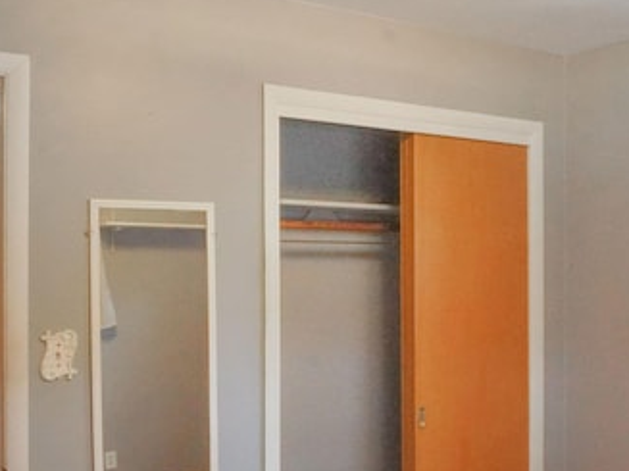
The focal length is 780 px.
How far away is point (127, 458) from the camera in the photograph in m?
2.42

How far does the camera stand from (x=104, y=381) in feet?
7.76

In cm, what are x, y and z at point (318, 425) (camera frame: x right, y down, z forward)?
(2, 86, 347)

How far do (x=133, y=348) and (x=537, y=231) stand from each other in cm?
171

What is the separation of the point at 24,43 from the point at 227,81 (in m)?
0.60

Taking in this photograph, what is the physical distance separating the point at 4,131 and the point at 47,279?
0.42 metres

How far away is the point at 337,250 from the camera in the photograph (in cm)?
352

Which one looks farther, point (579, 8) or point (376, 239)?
point (376, 239)

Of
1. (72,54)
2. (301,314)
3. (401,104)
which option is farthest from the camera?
(301,314)

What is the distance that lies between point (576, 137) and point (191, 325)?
1814mm

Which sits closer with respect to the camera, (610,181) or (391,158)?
(610,181)

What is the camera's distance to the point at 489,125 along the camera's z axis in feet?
10.2

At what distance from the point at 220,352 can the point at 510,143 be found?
1.48 m

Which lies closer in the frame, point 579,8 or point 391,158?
point 579,8

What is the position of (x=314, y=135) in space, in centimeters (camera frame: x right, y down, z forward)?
(1, -44, 353)

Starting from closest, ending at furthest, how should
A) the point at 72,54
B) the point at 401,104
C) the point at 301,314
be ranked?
the point at 72,54, the point at 401,104, the point at 301,314

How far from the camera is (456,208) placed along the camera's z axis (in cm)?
303

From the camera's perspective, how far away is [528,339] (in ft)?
10.4

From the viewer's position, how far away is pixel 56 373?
229 centimetres

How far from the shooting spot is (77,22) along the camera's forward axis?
2.39 metres

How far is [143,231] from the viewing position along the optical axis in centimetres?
245

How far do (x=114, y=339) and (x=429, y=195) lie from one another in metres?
1.28

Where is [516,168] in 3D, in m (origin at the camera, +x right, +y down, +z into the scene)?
(0.83, -0.28, 3.19)
